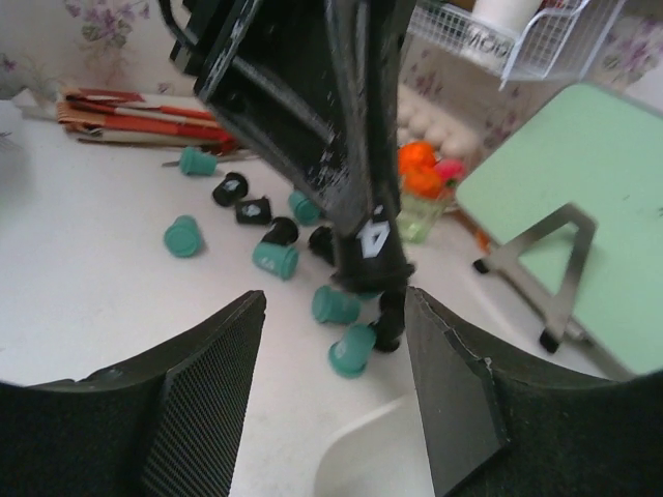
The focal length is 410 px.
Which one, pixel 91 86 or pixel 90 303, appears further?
pixel 91 86

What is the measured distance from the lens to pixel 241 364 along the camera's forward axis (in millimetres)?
119

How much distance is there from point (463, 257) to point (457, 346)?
0.52 metres

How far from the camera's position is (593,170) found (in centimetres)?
49.8

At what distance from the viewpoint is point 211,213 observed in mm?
495

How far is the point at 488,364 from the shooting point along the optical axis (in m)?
0.08

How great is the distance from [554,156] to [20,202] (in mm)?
635

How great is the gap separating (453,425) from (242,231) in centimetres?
42.4

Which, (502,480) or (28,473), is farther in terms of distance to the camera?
(502,480)

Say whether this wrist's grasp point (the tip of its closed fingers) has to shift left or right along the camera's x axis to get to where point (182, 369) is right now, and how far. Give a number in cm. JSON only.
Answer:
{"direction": "left", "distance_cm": 2.3}

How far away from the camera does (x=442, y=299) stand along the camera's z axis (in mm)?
493

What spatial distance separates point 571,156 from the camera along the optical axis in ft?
1.71

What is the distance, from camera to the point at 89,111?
55.8 centimetres

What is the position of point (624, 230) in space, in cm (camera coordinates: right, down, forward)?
(32.7, -2.3, 45.4)

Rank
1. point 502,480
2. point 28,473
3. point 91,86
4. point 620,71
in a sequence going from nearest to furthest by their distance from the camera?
point 28,473, point 502,480, point 620,71, point 91,86

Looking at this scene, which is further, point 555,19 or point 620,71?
point 620,71

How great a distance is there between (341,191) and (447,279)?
40.1 centimetres

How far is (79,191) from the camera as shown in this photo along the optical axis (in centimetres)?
46.0

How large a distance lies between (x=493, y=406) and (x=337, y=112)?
0.12 metres

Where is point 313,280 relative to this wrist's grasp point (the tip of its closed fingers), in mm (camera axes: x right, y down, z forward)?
(-18, 15, 305)

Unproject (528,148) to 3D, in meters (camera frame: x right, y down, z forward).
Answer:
(0.271, -0.143, 0.564)

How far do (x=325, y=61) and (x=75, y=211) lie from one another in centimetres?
39.1

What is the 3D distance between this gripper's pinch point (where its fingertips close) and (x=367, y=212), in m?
0.04

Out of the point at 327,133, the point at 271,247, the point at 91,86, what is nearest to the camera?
the point at 327,133

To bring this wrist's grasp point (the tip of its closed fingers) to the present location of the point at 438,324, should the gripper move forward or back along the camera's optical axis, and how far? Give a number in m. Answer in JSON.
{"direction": "back", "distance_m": 0.044}

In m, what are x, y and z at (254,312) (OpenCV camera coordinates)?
(-0.027, 0.021, 0.136)

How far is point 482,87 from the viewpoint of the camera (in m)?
0.75
